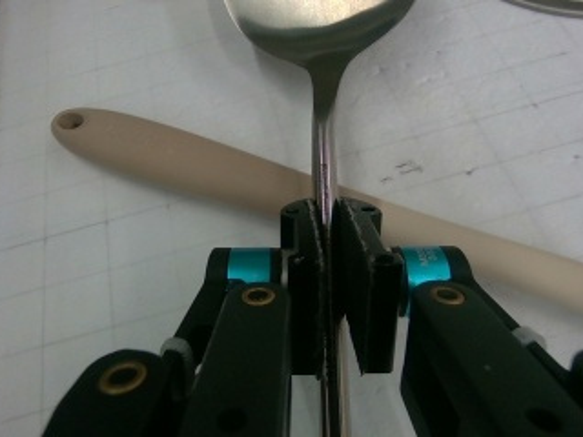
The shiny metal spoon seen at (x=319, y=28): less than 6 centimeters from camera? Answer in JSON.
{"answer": false}

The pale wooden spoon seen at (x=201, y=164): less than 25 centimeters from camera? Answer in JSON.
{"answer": true}

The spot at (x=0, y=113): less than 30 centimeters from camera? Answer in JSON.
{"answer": true}

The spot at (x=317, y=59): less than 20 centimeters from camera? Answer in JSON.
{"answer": true}

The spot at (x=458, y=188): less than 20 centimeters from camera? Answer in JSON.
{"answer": true}

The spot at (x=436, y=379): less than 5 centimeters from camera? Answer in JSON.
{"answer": false}

